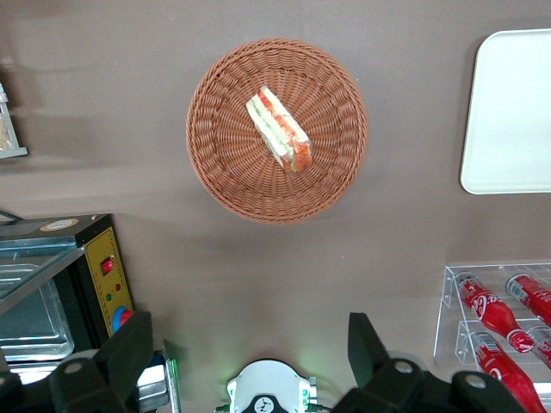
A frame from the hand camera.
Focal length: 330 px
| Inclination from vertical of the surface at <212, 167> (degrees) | 34 |
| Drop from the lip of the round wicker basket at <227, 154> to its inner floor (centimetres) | 5 |
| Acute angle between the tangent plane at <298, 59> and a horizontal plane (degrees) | 57 |
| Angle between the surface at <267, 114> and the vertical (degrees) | 38 |
